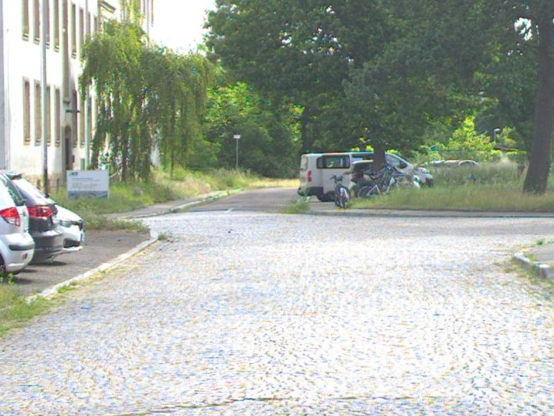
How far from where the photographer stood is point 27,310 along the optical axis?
2499cm

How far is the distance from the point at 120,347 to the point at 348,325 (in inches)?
106

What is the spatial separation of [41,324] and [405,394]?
820 centimetres

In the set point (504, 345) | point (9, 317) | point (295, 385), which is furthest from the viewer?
point (9, 317)

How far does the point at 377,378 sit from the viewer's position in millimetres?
16796

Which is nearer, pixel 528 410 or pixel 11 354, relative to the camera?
pixel 528 410

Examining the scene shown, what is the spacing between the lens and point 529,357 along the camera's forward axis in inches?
734

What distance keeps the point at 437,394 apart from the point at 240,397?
1367 millimetres

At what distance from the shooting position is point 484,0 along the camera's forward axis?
69.4 m

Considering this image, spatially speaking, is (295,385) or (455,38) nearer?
(295,385)

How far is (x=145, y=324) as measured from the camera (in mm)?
22549

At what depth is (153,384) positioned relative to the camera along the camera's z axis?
1661cm

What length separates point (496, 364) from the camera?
59.2 feet

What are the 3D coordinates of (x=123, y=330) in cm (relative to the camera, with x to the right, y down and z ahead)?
(-135, 107, 2155)

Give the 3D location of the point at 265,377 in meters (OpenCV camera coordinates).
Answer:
(-0.08, 1.16, 16.87)

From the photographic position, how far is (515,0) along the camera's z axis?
71596 mm

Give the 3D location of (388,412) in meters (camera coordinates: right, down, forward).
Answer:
(0.66, 1.20, 14.46)

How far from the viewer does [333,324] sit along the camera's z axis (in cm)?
2174

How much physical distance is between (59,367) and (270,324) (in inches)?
163

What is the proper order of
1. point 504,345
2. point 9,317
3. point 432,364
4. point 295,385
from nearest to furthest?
point 295,385, point 432,364, point 504,345, point 9,317

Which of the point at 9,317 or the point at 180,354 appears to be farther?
the point at 9,317

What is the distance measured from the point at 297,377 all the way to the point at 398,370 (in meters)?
0.87

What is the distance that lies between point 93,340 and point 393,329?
2.58m
